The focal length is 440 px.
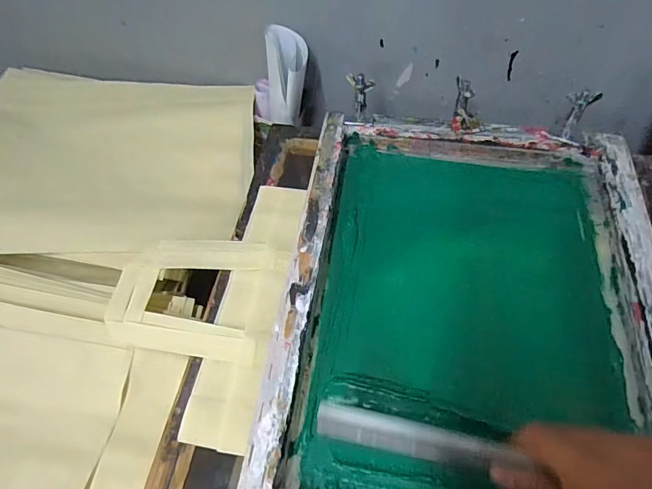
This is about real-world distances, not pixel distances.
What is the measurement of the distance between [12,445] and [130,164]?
15.27 inches

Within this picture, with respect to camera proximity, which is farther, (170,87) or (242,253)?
(170,87)

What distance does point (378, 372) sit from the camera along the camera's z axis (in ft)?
1.340

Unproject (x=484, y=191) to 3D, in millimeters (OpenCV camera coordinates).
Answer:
(188, -62, 512)

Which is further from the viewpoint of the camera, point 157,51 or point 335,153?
point 157,51

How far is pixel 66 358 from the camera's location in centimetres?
50.3

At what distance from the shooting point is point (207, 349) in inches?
18.03

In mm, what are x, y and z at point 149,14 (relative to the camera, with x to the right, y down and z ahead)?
(-293, -383, 735)

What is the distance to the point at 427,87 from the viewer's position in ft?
2.113

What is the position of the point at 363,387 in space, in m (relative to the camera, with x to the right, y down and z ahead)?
(0.035, 0.132, 0.402)

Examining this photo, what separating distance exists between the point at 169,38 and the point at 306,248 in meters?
0.534

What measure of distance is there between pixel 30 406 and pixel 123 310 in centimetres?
13.5

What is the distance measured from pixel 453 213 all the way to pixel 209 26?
564 mm

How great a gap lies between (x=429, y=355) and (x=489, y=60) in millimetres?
418

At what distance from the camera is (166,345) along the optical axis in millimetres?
486

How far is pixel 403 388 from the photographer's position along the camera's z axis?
39.8 centimetres

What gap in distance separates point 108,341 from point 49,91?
47.3cm

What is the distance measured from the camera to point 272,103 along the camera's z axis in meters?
0.688

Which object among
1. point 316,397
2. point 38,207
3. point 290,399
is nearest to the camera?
point 290,399

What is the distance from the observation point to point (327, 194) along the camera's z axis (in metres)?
0.478

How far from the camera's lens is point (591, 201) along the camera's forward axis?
0.501 meters

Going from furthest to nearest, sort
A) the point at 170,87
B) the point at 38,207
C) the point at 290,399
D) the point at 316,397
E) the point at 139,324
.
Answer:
the point at 170,87 > the point at 38,207 > the point at 139,324 > the point at 316,397 > the point at 290,399

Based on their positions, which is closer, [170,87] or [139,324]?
[139,324]
